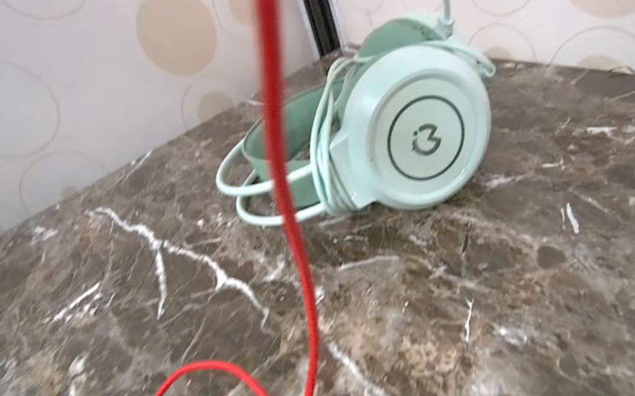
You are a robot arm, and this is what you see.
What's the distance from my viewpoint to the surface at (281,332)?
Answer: 239 mm
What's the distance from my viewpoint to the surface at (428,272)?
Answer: 235 mm
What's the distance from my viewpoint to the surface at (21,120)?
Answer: 535 mm
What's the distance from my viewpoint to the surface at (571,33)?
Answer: 369 mm
